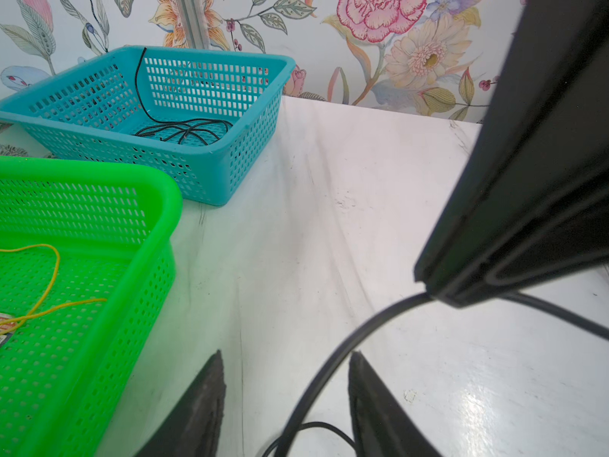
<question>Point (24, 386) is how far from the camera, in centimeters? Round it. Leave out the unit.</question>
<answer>20</answer>
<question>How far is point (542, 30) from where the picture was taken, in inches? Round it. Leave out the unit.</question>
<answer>2</answer>
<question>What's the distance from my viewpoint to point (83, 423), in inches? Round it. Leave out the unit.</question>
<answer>6</answer>
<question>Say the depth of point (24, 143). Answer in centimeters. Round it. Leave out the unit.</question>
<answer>35</answer>
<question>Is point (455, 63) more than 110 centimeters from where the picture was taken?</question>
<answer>no</answer>
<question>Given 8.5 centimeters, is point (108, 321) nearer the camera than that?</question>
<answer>no</answer>
